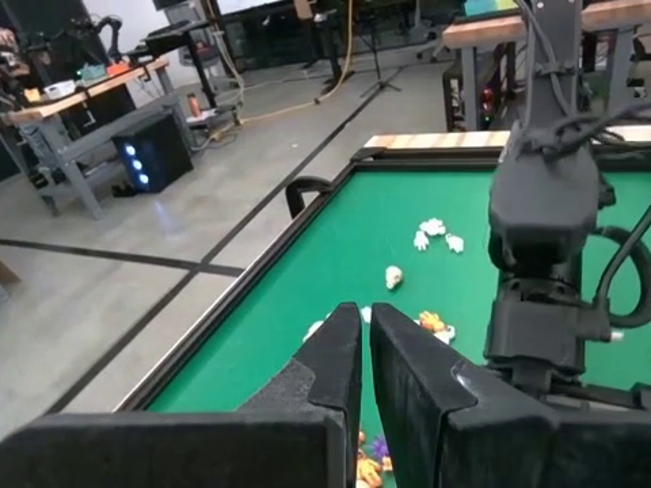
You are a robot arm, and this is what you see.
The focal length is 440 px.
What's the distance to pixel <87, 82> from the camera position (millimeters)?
I'd estimate 2633 mm.
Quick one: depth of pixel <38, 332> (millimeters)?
2145 mm or so.
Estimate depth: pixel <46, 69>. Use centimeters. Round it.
Roughly 271 cm.
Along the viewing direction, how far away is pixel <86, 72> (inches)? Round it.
It's 107 in away.
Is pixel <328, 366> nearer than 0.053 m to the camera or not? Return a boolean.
false
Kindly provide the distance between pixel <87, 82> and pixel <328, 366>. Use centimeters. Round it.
~310 cm
